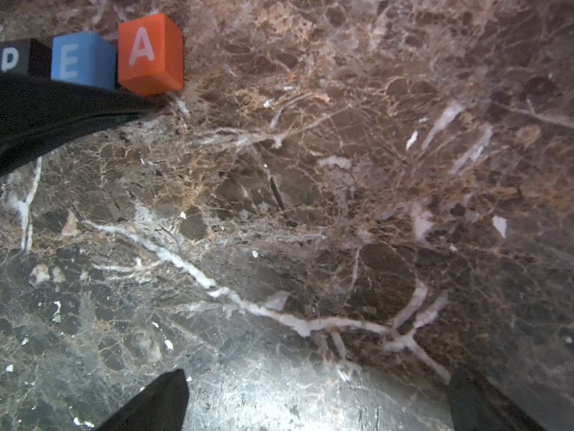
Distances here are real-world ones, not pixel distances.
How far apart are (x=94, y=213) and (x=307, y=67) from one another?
5.75 inches

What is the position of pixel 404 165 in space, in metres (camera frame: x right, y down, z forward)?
(0.054, -0.021, 0.120)

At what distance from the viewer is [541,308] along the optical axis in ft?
0.318

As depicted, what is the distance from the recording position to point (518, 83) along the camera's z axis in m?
0.108

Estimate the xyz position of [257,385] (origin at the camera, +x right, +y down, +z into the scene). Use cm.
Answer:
(-1.4, 7.9, 13.2)

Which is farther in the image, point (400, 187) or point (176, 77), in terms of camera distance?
point (176, 77)

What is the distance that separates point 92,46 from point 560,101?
23.1cm

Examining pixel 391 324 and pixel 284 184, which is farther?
pixel 284 184

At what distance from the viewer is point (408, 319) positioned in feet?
0.370

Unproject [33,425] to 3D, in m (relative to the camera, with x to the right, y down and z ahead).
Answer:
(-0.154, 0.120, 0.174)

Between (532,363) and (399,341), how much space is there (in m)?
0.051

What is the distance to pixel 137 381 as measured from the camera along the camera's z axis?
154mm

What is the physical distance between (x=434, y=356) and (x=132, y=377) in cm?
15.8

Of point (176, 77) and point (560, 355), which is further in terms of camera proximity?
point (176, 77)

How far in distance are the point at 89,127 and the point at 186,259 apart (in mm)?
70

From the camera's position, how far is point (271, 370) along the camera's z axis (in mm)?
130

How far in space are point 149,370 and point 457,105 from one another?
0.199m

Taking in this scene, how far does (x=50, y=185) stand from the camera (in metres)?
0.187

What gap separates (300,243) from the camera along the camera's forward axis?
13.2 cm

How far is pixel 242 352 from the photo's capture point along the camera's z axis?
136 millimetres

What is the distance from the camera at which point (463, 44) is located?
11.7 cm
